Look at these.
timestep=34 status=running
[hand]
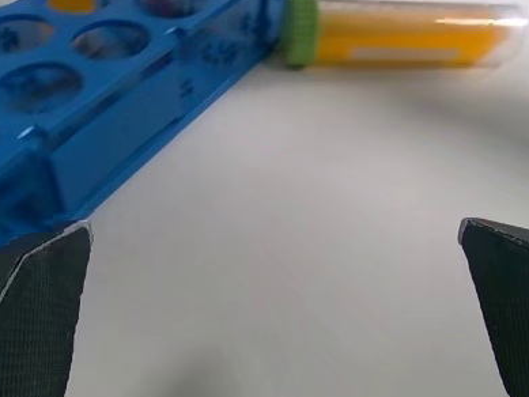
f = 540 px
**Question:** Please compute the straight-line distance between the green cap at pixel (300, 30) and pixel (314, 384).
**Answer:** Taking depth into account, the green cap at pixel (300, 30) and pixel (314, 384) are 15.8 cm apart.

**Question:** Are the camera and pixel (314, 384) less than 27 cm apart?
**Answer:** Yep.

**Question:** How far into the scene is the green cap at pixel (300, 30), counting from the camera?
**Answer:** In camera coordinates, the green cap at pixel (300, 30) has a depth of 24.5 cm.

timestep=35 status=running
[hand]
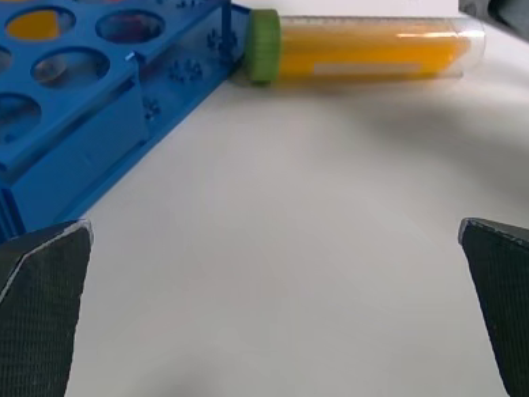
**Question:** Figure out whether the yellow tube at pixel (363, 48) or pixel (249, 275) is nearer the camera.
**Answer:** In the depth comparison of pixel (249, 275) and the yellow tube at pixel (363, 48), the closer one is pixel (249, 275).

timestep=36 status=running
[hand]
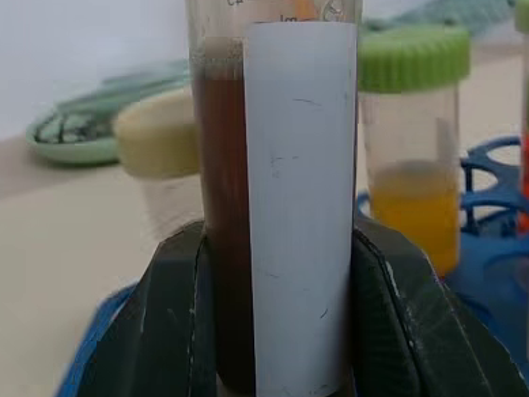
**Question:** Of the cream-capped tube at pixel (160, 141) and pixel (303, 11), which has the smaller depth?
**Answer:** Between the cream-capped tube at pixel (160, 141) and pixel (303, 11), the one more in the foreground is pixel (303, 11).

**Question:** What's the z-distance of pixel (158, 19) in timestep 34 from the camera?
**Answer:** The depth at pixel (158, 19) in timestep 34 is 20.2 cm.

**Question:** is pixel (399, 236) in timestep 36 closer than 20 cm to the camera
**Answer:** Yep.

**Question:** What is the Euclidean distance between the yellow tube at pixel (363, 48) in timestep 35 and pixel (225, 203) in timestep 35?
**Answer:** distance from the yellow tube at pixel (363, 48) in timestep 35 to pixel (225, 203) in timestep 35 is roughly 10.6 cm

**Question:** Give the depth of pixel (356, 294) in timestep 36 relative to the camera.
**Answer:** The distance between the lens and pixel (356, 294) in timestep 36 is 8.1 cm.

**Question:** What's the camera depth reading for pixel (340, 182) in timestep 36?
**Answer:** Judging by eye, pixel (340, 182) in timestep 36 is 7.7 cm from the camera.

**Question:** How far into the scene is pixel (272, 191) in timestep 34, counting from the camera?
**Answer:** The distance from the camera to pixel (272, 191) in timestep 34 is 21.0 cm.

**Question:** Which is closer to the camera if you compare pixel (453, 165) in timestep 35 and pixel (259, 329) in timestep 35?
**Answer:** Depth-wise, of pixel (453, 165) in timestep 35 and pixel (259, 329) in timestep 35, the nearer is pixel (259, 329) in timestep 35.

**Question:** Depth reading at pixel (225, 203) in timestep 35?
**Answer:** From the lens, pixel (225, 203) in timestep 35 is about 21.2 cm away.

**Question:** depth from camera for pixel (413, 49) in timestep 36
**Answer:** Along the camera's viewing axis, pixel (413, 49) in timestep 36 is 14.3 cm out.

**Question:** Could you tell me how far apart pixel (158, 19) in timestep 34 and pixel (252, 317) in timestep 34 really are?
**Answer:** The segment joining pixel (158, 19) in timestep 34 and pixel (252, 317) in timestep 34 has a length of 11.7 cm.

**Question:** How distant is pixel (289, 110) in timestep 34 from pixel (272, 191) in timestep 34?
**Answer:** A straight line from pixel (272, 191) in timestep 34 to pixel (289, 110) in timestep 34 would be 5.1 cm long.

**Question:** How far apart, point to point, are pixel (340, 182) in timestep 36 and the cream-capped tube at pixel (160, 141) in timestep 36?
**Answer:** A string stretched from pixel (340, 182) in timestep 36 to the cream-capped tube at pixel (160, 141) in timestep 36 would measure 5.2 cm.

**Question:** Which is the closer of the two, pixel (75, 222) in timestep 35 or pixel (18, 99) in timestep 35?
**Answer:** The nearer to the camera, of pixel (75, 222) in timestep 35 and pixel (18, 99) in timestep 35, is pixel (75, 222) in timestep 35.

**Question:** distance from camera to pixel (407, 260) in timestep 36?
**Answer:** Measured from the camera, pixel (407, 260) in timestep 36 is 7.5 cm away.

